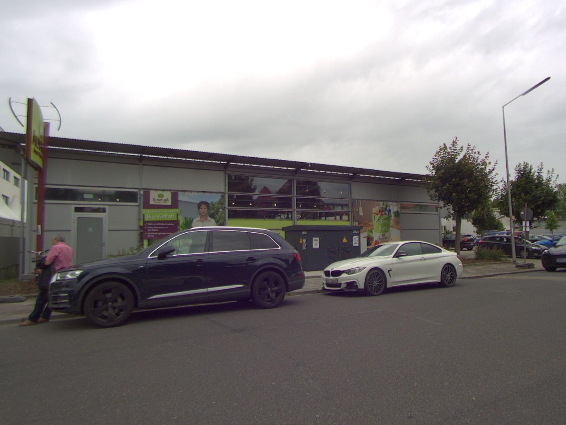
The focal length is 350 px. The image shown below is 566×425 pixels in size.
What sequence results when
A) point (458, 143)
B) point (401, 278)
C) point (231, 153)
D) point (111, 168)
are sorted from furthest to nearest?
point (458, 143), point (231, 153), point (111, 168), point (401, 278)

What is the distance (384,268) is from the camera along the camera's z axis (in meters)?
9.01

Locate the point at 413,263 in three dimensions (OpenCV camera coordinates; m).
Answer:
(3.61, 1.36, 9.52)

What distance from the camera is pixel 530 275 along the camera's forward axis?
11444 mm

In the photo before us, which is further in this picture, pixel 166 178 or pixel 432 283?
pixel 166 178

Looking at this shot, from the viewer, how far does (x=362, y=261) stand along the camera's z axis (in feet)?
29.0

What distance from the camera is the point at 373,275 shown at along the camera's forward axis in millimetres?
8876

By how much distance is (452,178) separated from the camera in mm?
18876

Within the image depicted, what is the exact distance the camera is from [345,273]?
879 cm

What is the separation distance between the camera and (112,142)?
47.7 ft

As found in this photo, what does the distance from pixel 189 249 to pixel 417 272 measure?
6130 mm

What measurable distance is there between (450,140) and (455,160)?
138cm

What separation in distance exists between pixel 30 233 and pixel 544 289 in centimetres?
1658

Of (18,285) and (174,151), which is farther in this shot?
(174,151)

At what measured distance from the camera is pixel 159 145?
1552cm

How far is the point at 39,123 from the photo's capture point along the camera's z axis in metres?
11.2

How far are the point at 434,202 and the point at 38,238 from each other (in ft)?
71.8

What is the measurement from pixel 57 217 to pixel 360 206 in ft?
48.7

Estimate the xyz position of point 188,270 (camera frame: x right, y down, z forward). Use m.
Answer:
(-1.80, 1.07, 6.70)

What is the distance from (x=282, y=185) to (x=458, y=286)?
1484 centimetres

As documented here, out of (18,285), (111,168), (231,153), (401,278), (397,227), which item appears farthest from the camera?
(397,227)

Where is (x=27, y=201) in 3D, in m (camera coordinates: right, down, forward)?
(-9.55, -0.39, 13.41)

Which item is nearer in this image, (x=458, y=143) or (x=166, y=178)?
(x=166, y=178)
